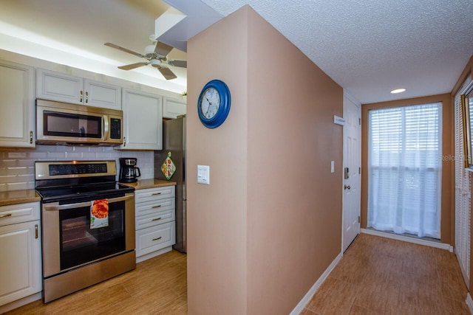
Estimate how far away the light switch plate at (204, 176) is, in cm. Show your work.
Opposite edges: (203, 165), (203, 184)
True span ≈ 12.7 cm
Span in the image = 184 - 165 = 19 px
Focal length ≈ 220 px
Depth = focal length × true span / span in the image = 220 × 12.7 / 19 = 147.1 cm
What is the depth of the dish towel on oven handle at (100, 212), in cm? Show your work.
Opposite edges: (99, 199), (99, 228)
True span ≈ 28.2 cm
Span in the image = 228 - 199 = 29 px
Depth = focal length × true span / span in the image = 220 × 28.2 / 29 = 213.9 cm
